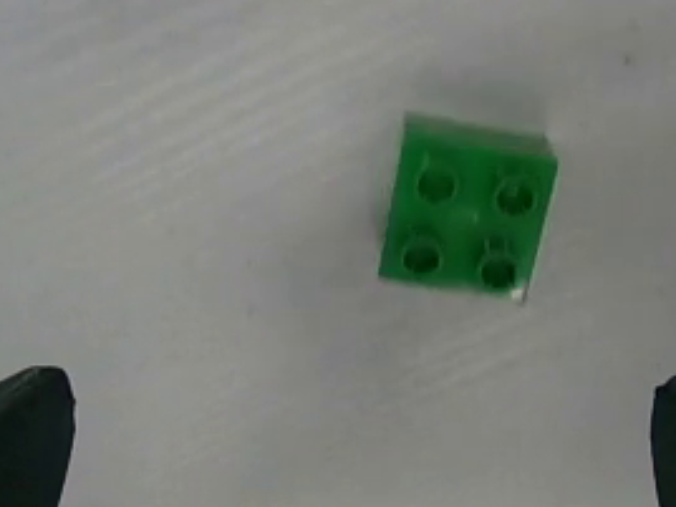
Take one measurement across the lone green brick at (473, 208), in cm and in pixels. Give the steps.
Real size ≈ 3.1 cm
Edge pixels: (392, 195), (546, 221)
Size in pixels = √((546 - 392)² + (221 - 195)²) = 156 px
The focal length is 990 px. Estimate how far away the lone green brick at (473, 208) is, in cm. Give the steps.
Distance = focal length × real size / size in pixels = 990 × 3.1 / 156 = 19.7 cm
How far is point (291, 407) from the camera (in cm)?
24.0
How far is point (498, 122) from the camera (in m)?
0.213
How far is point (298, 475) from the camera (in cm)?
24.7
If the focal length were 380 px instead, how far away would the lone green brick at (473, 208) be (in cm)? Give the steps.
Distance = focal length × real size / size in pixels = 380 × 3.1 / 156 = 7.6 cm
